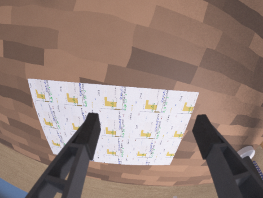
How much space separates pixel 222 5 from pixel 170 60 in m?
0.116

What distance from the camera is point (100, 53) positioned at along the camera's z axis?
0.623 ft

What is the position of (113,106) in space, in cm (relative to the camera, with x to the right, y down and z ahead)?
(-3.0, 1.3, 23.6)

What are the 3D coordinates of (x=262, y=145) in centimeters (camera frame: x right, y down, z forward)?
(119.9, 47.3, 90.8)

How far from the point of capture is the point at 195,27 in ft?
0.545

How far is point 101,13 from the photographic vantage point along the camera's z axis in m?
0.160

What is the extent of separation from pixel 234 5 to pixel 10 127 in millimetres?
535

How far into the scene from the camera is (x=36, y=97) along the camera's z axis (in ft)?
0.760

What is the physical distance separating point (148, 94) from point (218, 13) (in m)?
0.163

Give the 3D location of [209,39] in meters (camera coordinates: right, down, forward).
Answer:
(0.111, -0.083, 0.173)

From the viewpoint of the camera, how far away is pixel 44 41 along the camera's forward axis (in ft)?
0.585

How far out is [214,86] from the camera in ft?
0.703

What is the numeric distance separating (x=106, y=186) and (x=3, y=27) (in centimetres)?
233.4

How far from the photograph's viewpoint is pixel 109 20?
16.6cm

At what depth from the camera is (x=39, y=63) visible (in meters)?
0.197

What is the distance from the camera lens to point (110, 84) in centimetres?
21.5
